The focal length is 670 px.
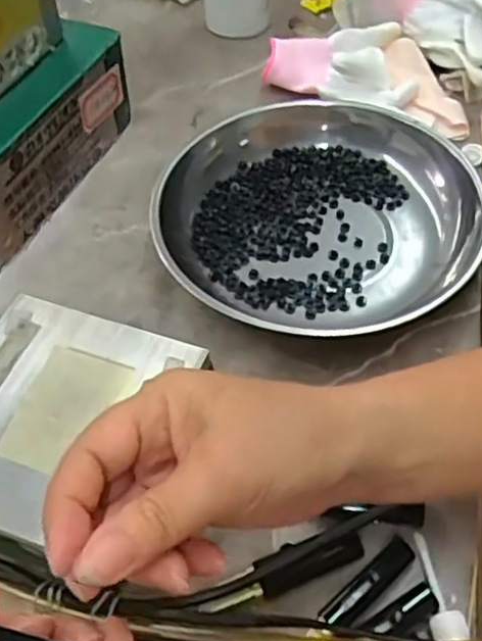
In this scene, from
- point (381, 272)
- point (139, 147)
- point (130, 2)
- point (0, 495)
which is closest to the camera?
point (0, 495)

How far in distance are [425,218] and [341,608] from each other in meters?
0.28

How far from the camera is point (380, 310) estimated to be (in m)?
0.44

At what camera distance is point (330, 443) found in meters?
0.25

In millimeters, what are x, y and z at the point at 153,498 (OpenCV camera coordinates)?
(-29, 60, 238)

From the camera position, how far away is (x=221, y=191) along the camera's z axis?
1.683 ft

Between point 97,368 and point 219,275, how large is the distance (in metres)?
0.13

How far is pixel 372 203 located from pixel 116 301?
0.20m

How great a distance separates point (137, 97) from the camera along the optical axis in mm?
592

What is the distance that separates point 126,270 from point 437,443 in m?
0.27

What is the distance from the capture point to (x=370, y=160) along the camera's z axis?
1.712 ft

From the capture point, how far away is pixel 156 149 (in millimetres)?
553

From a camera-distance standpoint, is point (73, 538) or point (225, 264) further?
point (225, 264)

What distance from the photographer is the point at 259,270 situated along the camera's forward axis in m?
0.47

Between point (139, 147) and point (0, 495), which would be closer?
point (0, 495)

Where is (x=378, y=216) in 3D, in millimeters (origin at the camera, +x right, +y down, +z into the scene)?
(103, -78, 494)

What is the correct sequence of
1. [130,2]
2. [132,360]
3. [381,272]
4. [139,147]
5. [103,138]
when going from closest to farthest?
1. [103,138]
2. [132,360]
3. [381,272]
4. [139,147]
5. [130,2]

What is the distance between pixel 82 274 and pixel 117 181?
0.319 feet

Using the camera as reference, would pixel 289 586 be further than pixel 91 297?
No

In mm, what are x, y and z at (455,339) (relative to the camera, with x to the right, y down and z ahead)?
(140, 12, 431)

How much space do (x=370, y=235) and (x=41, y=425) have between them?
258mm

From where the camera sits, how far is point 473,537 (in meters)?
0.35

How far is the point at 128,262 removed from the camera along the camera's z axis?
0.48 meters
